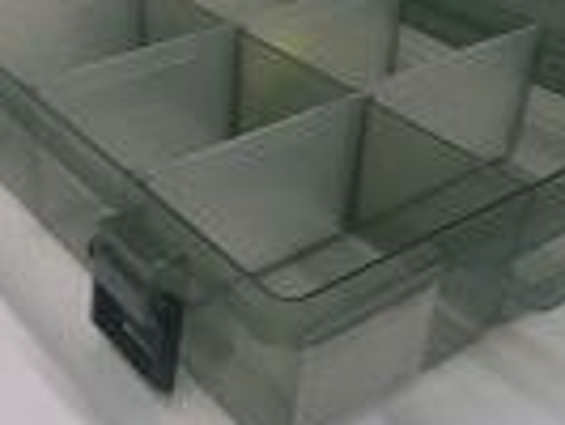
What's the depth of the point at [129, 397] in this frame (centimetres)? 19.1 centimetres
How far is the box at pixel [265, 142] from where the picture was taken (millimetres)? 202 millimetres
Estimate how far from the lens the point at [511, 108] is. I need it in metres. 0.259 metres
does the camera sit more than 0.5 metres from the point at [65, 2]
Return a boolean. false
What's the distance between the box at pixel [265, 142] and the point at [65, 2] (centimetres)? 9.8 centimetres
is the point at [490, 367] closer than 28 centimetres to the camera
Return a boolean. true
